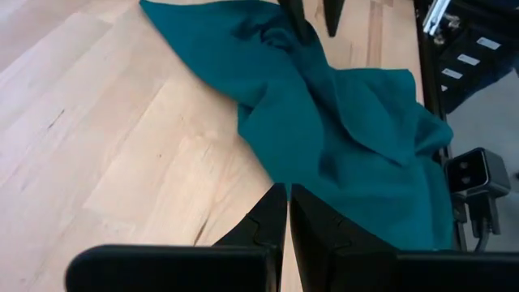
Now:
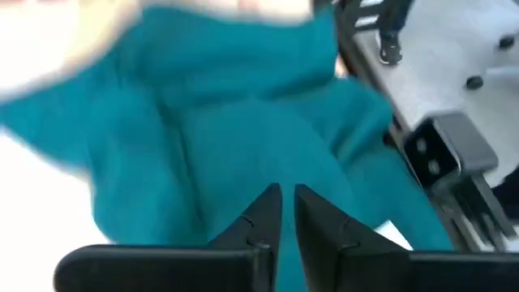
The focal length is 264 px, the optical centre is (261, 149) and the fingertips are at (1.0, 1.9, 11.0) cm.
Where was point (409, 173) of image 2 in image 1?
[445, 180]
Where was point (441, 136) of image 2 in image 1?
[483, 162]
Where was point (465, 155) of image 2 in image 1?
[493, 178]
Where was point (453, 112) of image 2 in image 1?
[496, 154]
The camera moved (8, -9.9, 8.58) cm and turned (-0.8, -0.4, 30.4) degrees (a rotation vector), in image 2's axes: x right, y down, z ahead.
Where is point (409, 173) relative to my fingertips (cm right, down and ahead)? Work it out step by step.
In image 1: (445, 180)
Lens distortion: small
With the camera's turn undone = (445, 180) rotated by (0.8, 0.4, -30.4) degrees = (437, 78)
Shift in y = 78 - 173 = -95 px
Pixels from centre = 78 - 149 = -71 px
Depth = (focal length * move down - pixels from centre * move ahead) / shift = (264 * (-9.9) - (-71) * 8.58) / (-95) = (-2613.6 - (-609.18)) / (-95) = -2004.42 / (-95) = 21.1 cm
Right of the camera: about 12.0 cm
Down from the camera: about 2.0 cm
From the fingertips = (right, down, depth) - fingertips = (12.0, 2.0, 21.1) - (1.0, 1.9, 11.0) = (11.0, 0.1, 10.1) cm
Between the fingers? no
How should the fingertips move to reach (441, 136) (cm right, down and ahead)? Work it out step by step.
In image 1: (483, 162)
Lens distortion: small
With the camera's turn undone = (483, 162) rotated by (0.8, 0.4, -30.4) degrees = (461, 43)
Shift in y = 43 - 136 = -93 px
Pixels from centre = 43 - 149 = -106 px
Depth = (focal length * move down - pixels from centre * move ahead) / shift = (264 * (-9.9) - (-106) * 8.58) / (-93) = (-2613.6 - (-909.48)) / (-93) = -1704.12 / (-93) = 18.3 cm
Right of the camera = (x - centre x) * depth / focal length = (441 - 261) * 18.3 / 264 = 12.5 cm
Down from the camera = (y - centre y) * depth / focal length = (136 - 149) * 18.3 / 264 = -0.9 cm
From the fingertips = (right, down, depth) - fingertips = (12.5, -0.9, 18.3) - (1.0, 1.9, 11.0) = (11.5, -2.8, 7.3) cm
Between the fingers? no
